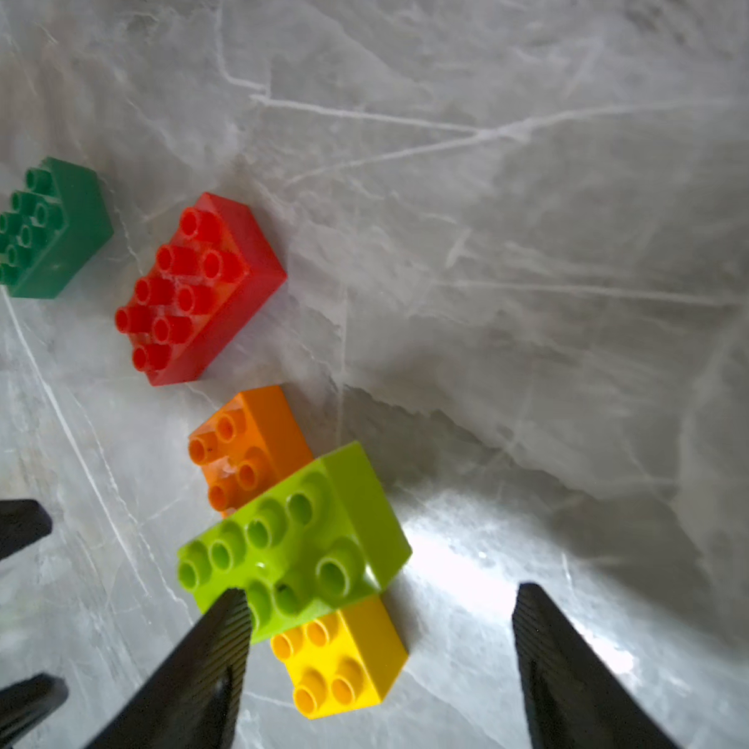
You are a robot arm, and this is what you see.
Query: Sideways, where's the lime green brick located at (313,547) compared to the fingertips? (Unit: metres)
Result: left 0.015
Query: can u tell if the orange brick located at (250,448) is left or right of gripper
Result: left
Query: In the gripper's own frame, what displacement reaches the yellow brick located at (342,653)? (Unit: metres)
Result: left 0.009, down 0.038, forward 0.014
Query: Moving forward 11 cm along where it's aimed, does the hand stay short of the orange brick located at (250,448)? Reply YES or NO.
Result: NO
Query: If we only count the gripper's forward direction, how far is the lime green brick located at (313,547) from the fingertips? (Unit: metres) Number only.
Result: 0.012
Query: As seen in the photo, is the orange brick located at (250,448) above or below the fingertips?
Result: above
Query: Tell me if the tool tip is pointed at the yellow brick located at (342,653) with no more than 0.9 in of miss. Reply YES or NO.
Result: NO
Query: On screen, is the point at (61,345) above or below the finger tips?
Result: above
